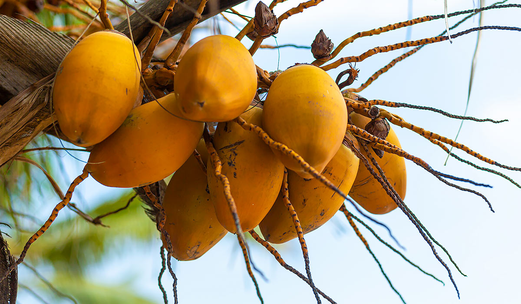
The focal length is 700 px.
**Question:** How long is the orange coconut at column 245, row 173 physically? A rough figure will do. Spell it out.
**Answer:** one hundred ninety-five millimetres

**Question:** Am I right that the orange coconut at column 245, row 173 is wider than 60 millimetres? (Y/N)
**Answer:** Y

**Question:** If I'm looking through this camera, how far away is the orange coconut at column 245, row 173? A rough figure will do. Spell it out.
**Answer:** one thousand one hundred sixty-six millimetres

